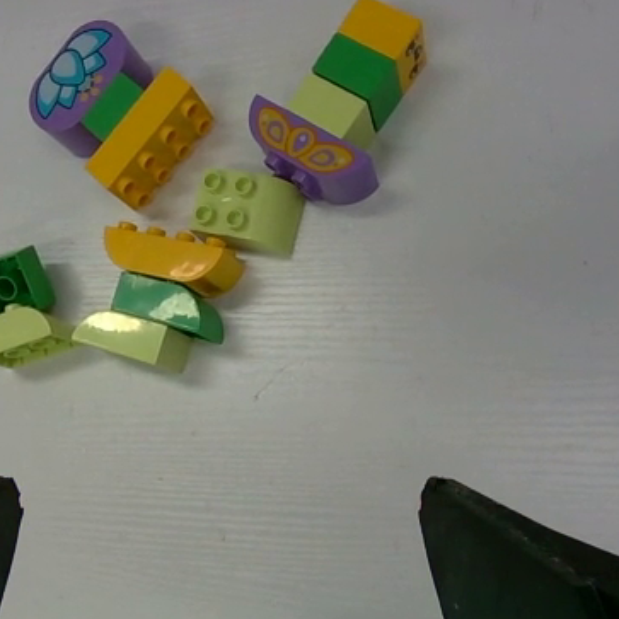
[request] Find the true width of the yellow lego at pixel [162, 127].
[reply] ~3.4 cm
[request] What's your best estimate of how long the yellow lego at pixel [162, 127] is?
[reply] ~6.1 cm
